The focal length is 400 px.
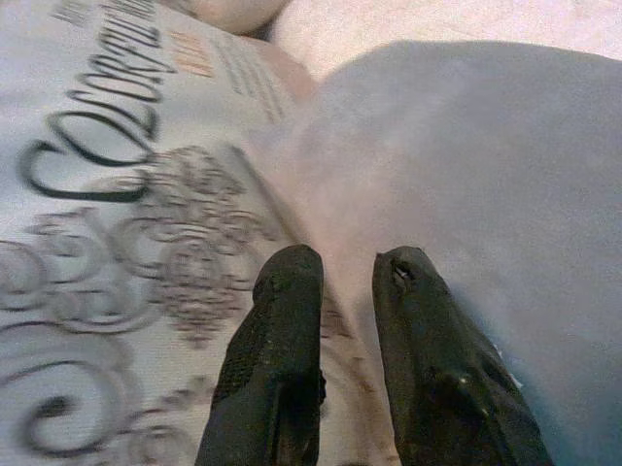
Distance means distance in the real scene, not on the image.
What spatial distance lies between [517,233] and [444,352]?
7.0cm

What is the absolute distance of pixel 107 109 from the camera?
0.247 metres

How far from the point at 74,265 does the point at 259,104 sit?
28.3cm

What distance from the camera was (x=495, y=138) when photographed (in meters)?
0.158

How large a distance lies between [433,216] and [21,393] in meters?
0.139

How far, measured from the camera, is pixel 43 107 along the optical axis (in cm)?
22.0

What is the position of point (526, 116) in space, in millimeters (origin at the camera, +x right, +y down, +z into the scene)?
(86, -48, 160)

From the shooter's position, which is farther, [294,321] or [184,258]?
[184,258]

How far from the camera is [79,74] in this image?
268 mm

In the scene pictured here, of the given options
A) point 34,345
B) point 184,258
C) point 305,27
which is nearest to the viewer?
point 34,345

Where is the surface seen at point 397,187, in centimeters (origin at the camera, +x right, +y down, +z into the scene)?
(3.4, -1.9, 16.4)

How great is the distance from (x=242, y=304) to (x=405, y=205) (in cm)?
8.1

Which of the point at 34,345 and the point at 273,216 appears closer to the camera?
the point at 34,345

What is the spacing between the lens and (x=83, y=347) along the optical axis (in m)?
0.129

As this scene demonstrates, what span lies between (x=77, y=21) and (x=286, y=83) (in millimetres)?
237

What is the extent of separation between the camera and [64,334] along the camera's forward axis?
0.424 feet

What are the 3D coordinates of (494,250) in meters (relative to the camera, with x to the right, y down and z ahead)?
(0.053, 0.005, 0.118)

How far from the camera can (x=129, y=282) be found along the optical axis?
155mm

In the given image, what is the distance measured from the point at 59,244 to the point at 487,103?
188 mm

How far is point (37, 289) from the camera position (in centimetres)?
13.6

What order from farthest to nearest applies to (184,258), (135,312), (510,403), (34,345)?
(184,258)
(135,312)
(34,345)
(510,403)

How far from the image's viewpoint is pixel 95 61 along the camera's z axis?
294 millimetres

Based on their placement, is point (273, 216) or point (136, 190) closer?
point (136, 190)
